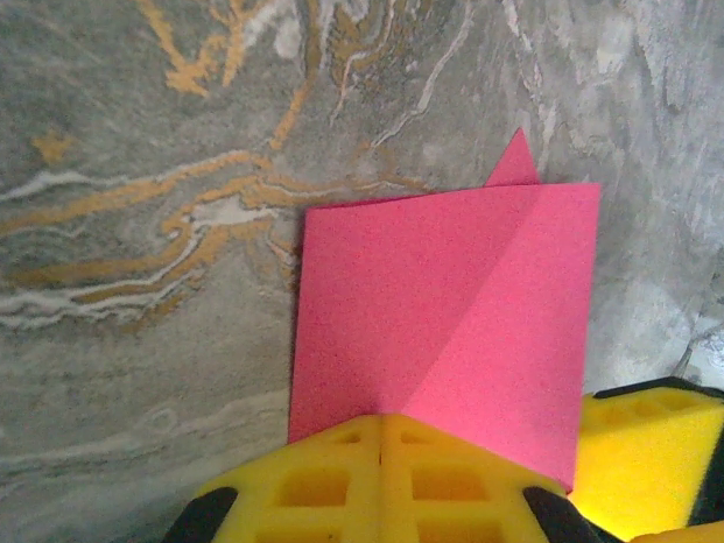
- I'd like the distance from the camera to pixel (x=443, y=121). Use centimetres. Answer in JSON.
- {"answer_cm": 8.0}
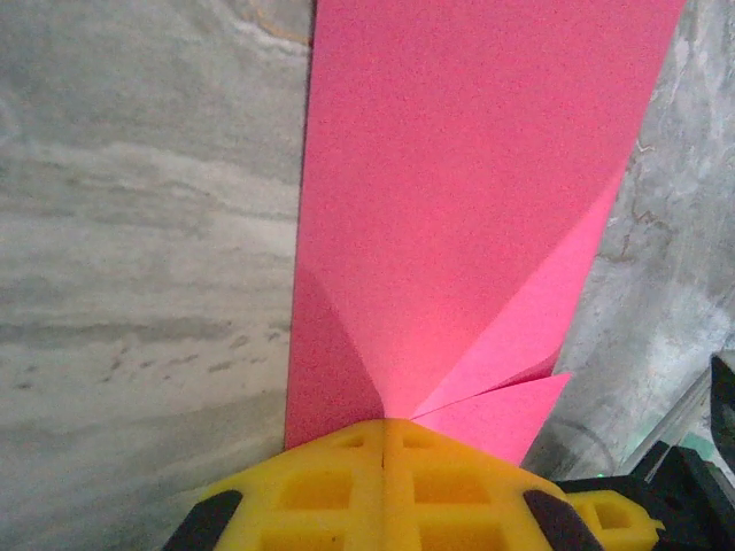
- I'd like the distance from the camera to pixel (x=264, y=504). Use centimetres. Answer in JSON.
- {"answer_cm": 6.1}
